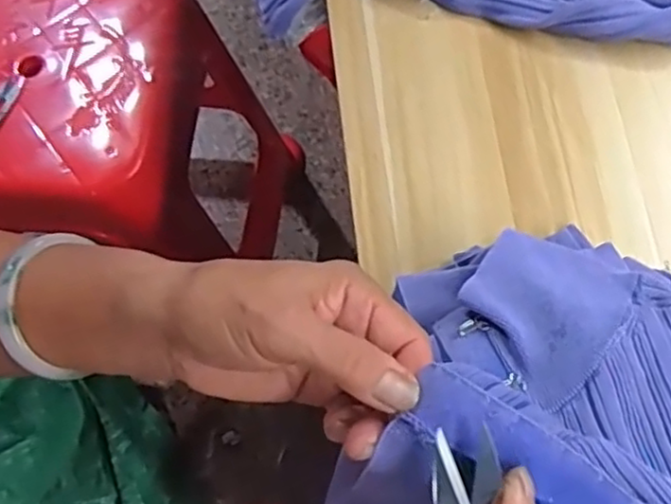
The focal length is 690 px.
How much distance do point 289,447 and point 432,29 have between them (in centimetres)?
72.3

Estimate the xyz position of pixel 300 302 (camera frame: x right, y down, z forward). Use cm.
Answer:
(-1.4, 2.0, 27.9)

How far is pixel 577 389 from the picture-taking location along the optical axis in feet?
1.10

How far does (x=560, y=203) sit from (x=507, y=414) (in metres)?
0.24

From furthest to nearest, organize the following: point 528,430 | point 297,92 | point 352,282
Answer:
point 297,92, point 352,282, point 528,430

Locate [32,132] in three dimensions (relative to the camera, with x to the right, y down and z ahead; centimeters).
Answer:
(-32.4, -12.8, 78.8)

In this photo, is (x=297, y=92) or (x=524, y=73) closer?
(x=524, y=73)

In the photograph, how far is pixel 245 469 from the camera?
106.5cm

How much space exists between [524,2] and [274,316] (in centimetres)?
35.8

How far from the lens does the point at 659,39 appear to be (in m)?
0.49

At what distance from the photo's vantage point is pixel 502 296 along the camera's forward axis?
0.37m

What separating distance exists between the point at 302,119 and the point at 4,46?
56.2 cm

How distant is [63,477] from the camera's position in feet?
3.48

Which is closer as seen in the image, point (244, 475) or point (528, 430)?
point (528, 430)

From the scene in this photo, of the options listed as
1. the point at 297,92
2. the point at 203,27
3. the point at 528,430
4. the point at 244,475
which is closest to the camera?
the point at 528,430

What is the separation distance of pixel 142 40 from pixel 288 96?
1.680ft

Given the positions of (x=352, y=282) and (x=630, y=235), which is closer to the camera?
(x=352, y=282)

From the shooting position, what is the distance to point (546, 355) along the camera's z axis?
0.35 meters

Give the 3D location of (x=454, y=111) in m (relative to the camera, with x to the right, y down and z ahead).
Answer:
(0.086, -0.101, 0.498)

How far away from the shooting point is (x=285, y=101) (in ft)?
4.25

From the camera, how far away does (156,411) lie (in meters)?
1.11

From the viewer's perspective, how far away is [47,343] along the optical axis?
0.33 m
